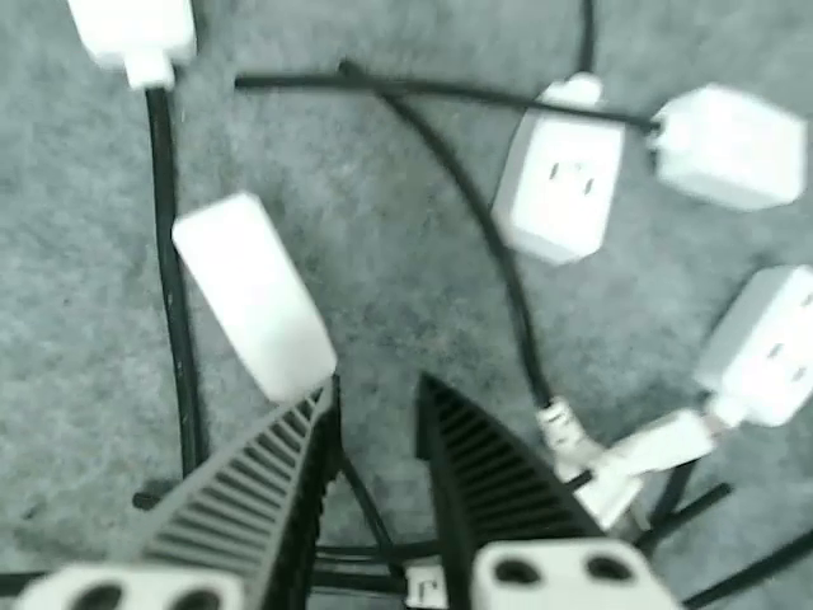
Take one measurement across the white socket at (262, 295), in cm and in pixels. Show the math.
Real size ≈ 2.3 cm
Opposite edges: (217, 320), (299, 275)
Apparent size = √((299 − 217)² + (320 − 275)²) = 94 px
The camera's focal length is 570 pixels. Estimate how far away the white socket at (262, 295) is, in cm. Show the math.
Depth = focal length × real size / apparent size = 570 × 2.3 / 94 = 13.9 cm
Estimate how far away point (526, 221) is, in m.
0.17
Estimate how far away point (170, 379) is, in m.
0.16
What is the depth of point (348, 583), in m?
0.16
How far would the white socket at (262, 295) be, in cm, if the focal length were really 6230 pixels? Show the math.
Depth = focal length × real size / apparent size = 6230 × 2.3 / 94 = 152.4 cm
